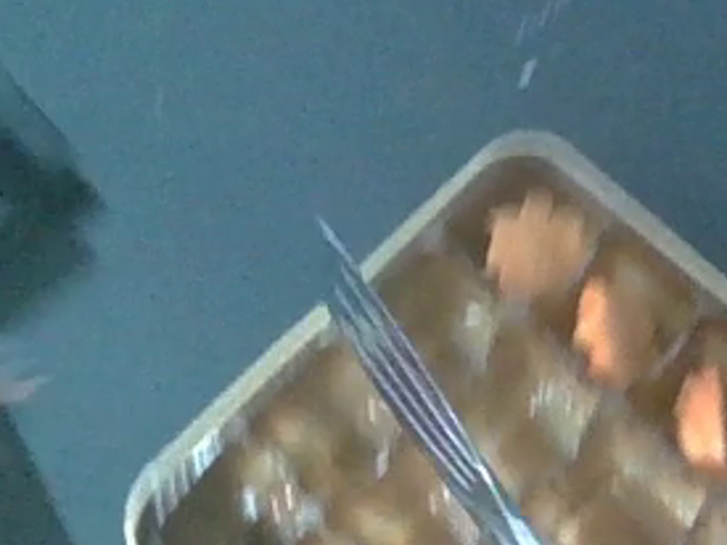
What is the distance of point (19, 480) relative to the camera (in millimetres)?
142

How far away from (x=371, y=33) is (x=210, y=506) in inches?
8.32

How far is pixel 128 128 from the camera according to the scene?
0.52 meters

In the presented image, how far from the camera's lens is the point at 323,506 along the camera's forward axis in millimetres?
365

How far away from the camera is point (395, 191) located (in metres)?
0.45

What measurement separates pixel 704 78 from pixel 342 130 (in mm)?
147

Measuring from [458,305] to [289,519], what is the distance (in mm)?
85

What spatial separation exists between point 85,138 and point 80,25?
64 mm

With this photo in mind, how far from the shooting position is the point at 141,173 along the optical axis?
0.50 m

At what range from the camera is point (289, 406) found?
0.38 metres

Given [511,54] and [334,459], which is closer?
[334,459]

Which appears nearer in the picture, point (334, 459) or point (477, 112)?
point (334, 459)

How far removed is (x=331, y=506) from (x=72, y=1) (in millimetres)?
305

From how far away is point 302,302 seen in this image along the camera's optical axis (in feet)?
1.47

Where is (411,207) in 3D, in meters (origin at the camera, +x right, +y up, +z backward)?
(0.020, 0.025, -0.445)

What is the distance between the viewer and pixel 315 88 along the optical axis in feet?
1.60

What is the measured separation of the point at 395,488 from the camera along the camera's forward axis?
0.37 metres

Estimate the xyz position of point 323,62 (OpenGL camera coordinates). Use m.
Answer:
(-0.014, 0.088, -0.491)

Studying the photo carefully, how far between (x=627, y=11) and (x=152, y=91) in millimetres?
208

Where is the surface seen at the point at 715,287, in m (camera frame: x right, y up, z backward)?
(0.102, -0.004, -0.323)
